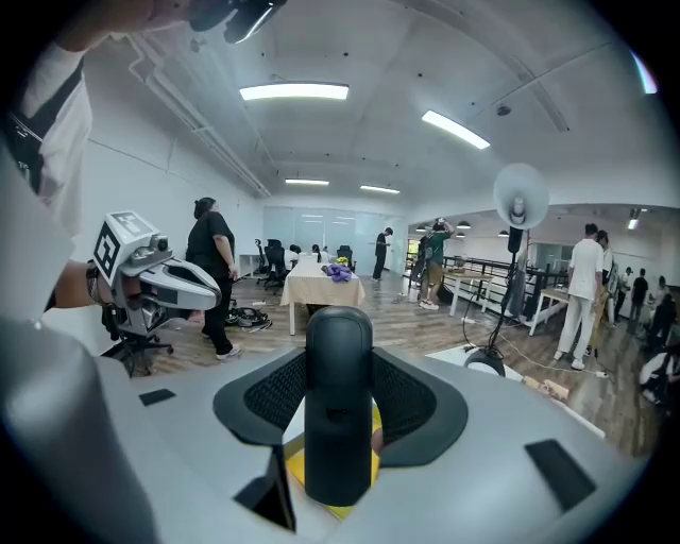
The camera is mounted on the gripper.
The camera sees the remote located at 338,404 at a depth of 0.1 metres.
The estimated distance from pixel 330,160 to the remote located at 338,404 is 5.5 metres.
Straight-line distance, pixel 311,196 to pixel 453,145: 4.4 metres.
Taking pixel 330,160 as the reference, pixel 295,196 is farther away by 1.0 metres.
